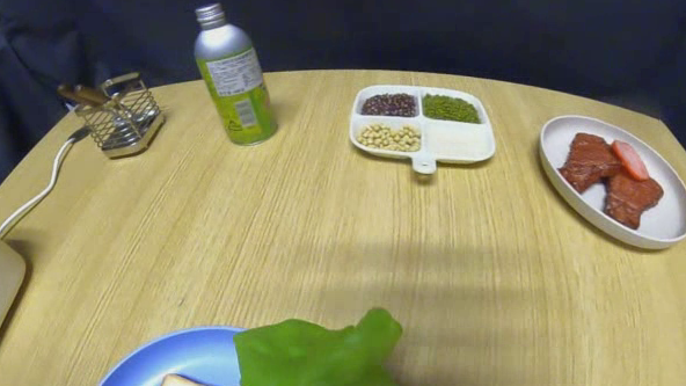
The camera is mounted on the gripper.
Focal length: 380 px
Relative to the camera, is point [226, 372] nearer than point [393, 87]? Yes.
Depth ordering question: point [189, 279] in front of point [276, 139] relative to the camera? Yes.
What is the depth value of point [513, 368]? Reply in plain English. It's 21.8 cm away.
